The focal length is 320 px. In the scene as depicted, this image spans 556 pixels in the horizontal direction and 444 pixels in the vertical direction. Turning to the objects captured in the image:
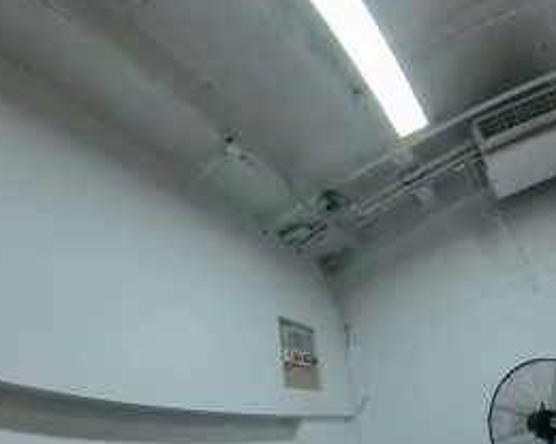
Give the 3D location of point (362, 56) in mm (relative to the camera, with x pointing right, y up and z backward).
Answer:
(384, 862, -1608)

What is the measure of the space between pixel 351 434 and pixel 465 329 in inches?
53.13

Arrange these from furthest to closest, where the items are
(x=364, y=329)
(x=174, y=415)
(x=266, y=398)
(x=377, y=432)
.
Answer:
(x=364, y=329) → (x=377, y=432) → (x=266, y=398) → (x=174, y=415)

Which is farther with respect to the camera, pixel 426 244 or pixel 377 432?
pixel 426 244

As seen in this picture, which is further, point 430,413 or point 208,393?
point 430,413

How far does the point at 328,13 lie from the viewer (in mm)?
1463

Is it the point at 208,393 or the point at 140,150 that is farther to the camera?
the point at 140,150

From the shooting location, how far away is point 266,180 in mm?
2596

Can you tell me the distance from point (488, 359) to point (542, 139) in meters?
1.775

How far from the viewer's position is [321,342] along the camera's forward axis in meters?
2.627

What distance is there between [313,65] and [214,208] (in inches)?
47.13

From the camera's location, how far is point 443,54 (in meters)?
2.063

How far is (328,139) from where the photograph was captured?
2.574m

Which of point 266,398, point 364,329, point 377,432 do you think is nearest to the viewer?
point 266,398

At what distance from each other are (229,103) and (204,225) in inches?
33.39

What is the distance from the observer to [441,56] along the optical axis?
6.817 ft

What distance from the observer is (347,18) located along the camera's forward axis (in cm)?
147.1

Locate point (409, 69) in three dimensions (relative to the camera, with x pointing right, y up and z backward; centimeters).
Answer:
(86.3, 113.6, -217.8)

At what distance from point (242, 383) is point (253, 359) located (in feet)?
0.640

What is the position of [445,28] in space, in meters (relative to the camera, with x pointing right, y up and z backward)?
(1.015, 1.373, -1.931)

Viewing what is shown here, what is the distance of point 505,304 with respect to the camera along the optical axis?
2.067m

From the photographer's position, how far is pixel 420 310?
253.9 cm

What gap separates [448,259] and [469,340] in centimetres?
78.8
